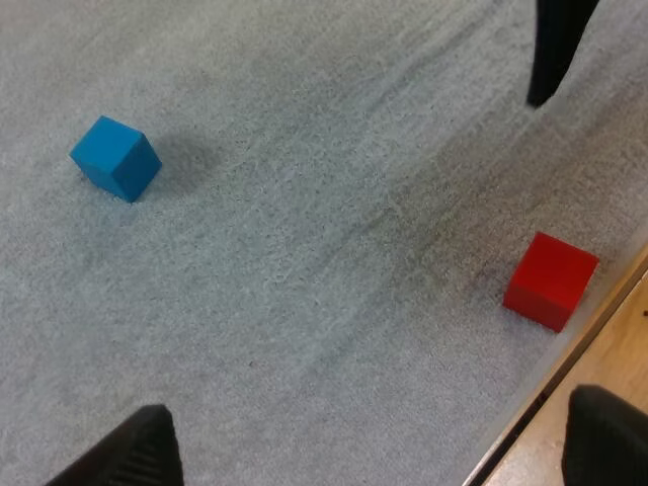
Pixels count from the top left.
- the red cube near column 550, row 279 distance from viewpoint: 367 mm
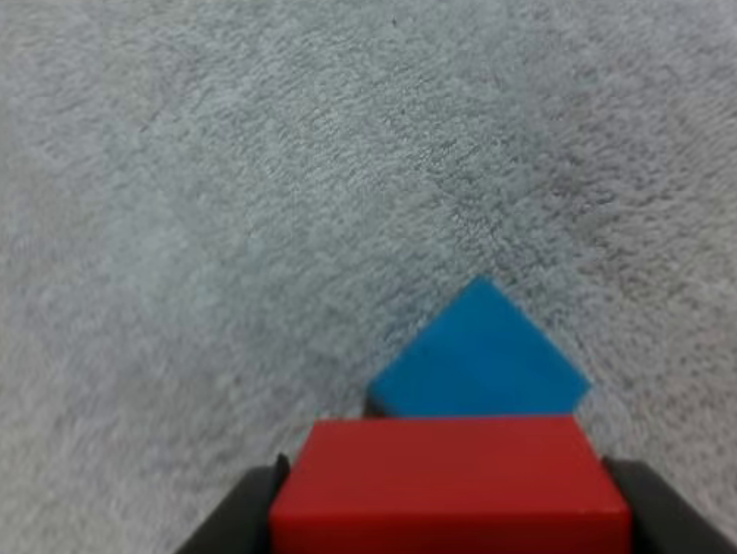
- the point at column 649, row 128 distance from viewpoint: 275 mm
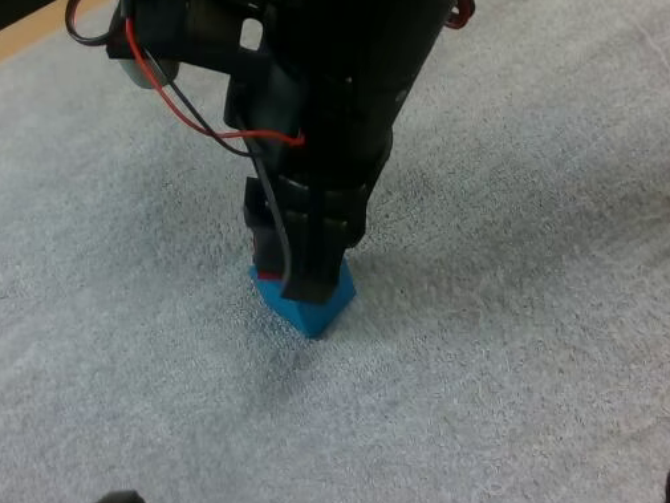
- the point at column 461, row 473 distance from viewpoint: 407 mm
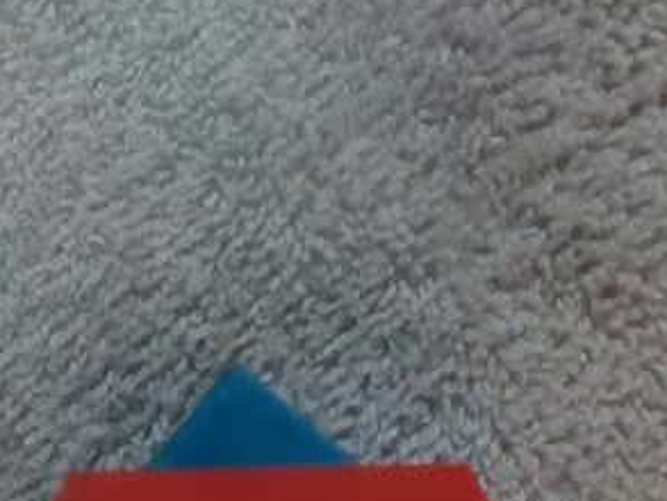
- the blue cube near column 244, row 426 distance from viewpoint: 156 mm
